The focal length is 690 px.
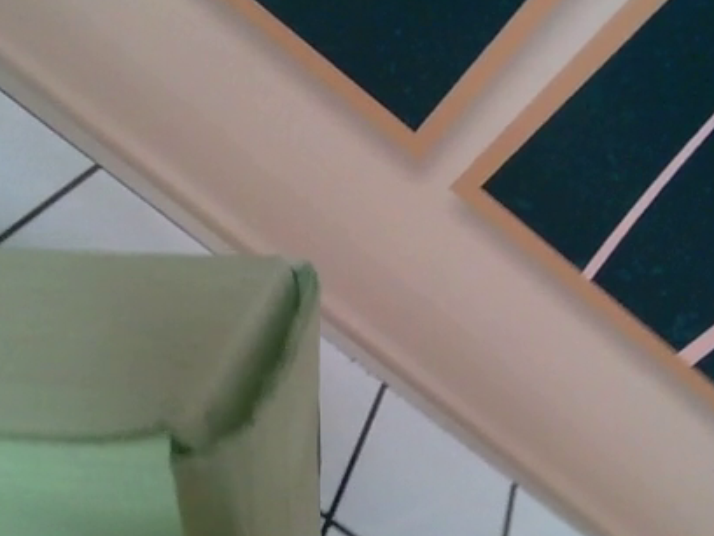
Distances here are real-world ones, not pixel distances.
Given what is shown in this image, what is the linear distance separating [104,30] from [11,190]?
0.104 metres

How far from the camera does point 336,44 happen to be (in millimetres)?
341

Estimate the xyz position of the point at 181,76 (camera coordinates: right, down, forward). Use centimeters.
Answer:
(-9.4, -10.2, 37.4)

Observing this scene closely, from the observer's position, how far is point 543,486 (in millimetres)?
421

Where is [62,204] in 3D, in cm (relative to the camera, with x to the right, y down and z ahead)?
(-14.9, -3.2, 34.4)

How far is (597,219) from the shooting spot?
0.347 m

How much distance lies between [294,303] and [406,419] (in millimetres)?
319

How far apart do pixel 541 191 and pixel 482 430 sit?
0.505ft

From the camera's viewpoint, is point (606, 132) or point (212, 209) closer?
point (606, 132)

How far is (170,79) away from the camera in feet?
1.234

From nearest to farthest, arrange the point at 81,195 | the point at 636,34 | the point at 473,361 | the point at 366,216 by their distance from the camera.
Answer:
the point at 636,34
the point at 81,195
the point at 366,216
the point at 473,361

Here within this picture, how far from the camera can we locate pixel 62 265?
0.088 m

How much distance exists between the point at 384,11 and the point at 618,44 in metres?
0.103

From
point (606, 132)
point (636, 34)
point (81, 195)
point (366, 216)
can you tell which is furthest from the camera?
point (366, 216)

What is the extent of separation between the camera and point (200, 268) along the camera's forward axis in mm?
87

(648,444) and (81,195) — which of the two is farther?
(648,444)

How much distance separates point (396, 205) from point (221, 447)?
1.055ft

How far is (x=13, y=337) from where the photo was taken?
0.234ft

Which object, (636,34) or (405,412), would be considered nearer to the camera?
(636,34)

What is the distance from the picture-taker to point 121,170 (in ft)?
1.249

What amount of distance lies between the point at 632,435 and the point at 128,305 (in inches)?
15.31

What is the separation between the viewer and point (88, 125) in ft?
1.293

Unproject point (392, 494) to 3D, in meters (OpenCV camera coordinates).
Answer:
(0.019, 0.117, 0.350)
